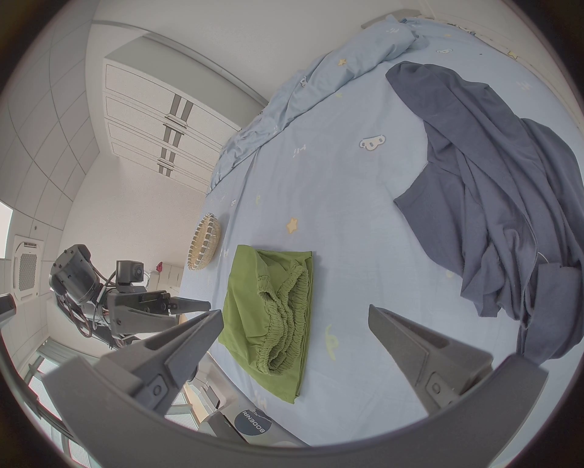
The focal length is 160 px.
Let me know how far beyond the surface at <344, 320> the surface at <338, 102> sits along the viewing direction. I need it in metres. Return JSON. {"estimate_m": 0.175}
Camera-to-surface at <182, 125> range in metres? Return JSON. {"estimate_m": 1.115}
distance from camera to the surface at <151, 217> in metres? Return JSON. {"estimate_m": 2.222}
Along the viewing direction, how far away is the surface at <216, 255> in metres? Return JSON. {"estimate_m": 0.618}
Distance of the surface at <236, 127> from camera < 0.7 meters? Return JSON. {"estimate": false}
